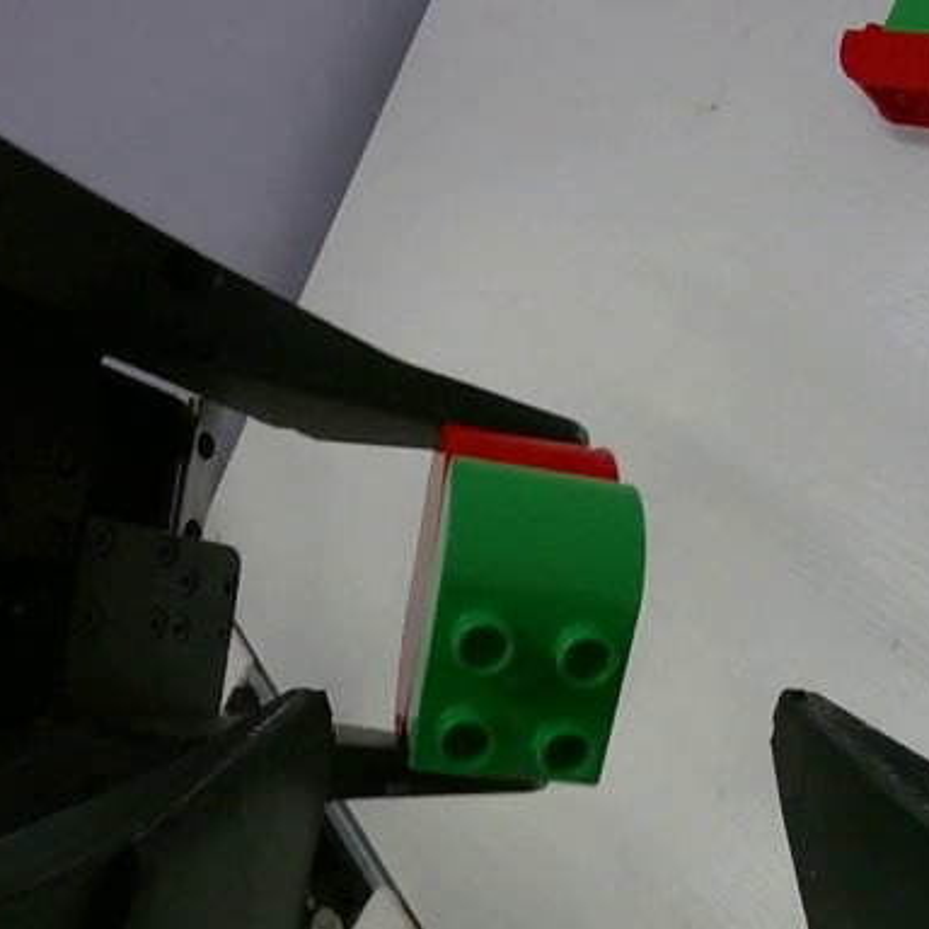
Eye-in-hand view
The sideways correction needed to align the end effector with the green lego located at (543, 550) is 1mm to the left.
The green lego located at (543, 550) lies ahead of the gripper tips, along the gripper axis, by 16mm.
